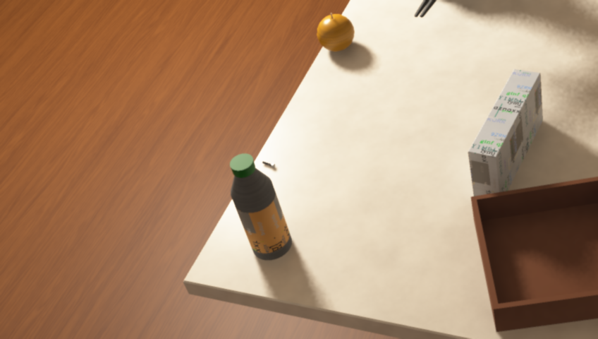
Query: Point x=451, y=75 further away than the bottle at x=259, y=210? Reply YES or NO.
Result: YES
Query: the box at x=506, y=133 vs point x=119, y=75, which is further away
Result: point x=119, y=75
Query: Please compute the straight-line distance between the box at x=506, y=133 and the bottle at x=259, y=210.
Result: 0.33 m
